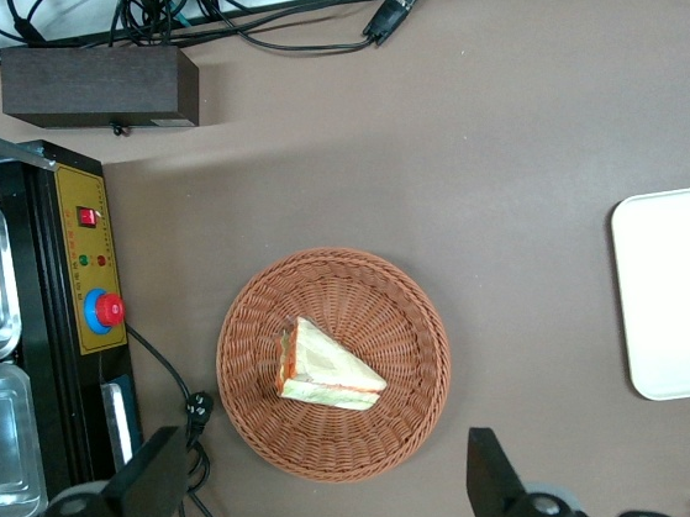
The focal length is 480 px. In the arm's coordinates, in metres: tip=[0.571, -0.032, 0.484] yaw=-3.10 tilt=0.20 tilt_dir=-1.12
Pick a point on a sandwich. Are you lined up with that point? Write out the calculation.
Sandwich: pixel (325, 367)
Where the gripper would land: (383, 327)
Offset right in the image ≈ -0.065 m
Offset up in the image ≈ -0.039 m
Image right, in the arm's axes = (cos(yaw), sin(yaw)) = (cos(-3.10), sin(-3.10)) = (-0.999, -0.042)
Image up, in the arm's axes = (-sin(yaw), cos(yaw)) = (0.042, -0.999)
Move = offset right × image right + offset up × image up = -0.065 × (-0.999, -0.042) + (-0.039) × (0.042, -0.999) = (0.063, 0.042) m
New position = tip + move = (0.571, -0.032) + (0.063, 0.042) = (0.634, 0.010) m
Length of the move = √(0.063² + 0.042²) = 0.076 m
Lined up (within 0.02 m)? 0.076 ≥ 0.02, so no
